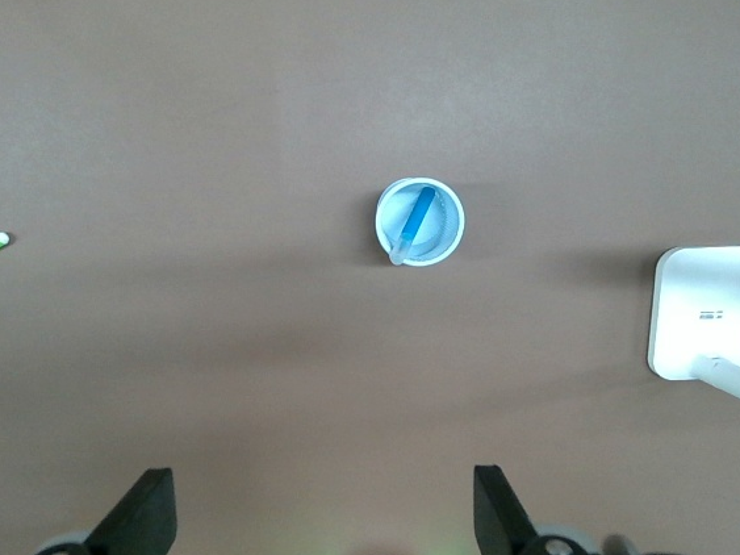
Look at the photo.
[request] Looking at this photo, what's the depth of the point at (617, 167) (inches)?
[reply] 23.7 inches
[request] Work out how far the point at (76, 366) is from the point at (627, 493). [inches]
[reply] 29.6 inches
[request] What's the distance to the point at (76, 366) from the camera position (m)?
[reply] 0.643 metres
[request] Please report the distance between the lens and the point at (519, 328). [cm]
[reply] 63.9 centimetres
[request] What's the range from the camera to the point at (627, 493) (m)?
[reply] 0.687 metres
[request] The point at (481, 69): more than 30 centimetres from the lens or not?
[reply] yes
